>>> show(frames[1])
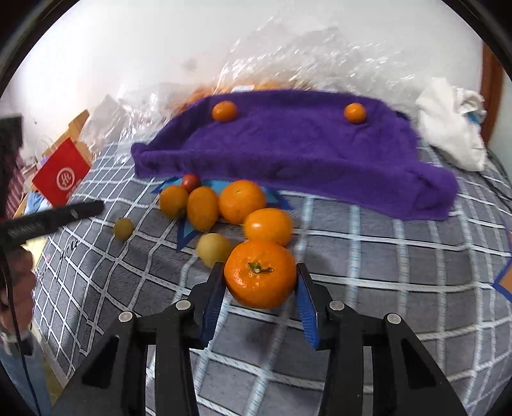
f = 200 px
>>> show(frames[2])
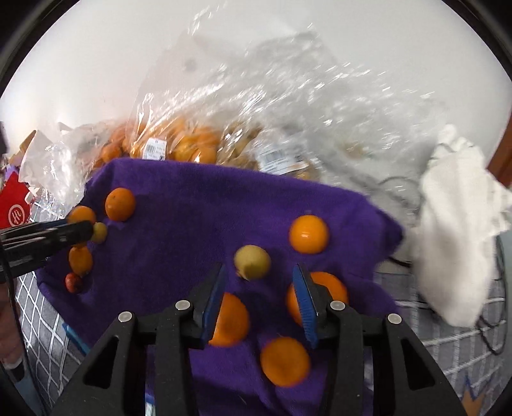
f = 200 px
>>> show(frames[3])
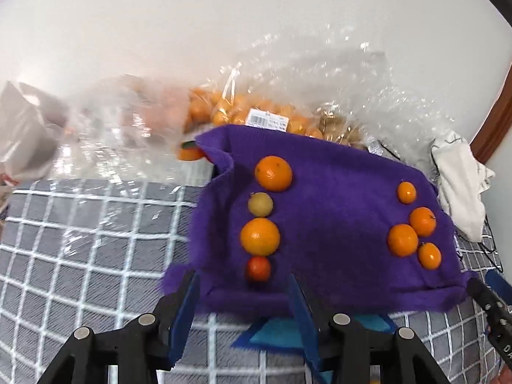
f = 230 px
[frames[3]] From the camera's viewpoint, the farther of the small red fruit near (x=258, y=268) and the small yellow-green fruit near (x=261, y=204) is the small yellow-green fruit.
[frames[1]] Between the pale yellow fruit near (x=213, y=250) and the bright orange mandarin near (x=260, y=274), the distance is 0.06 metres.
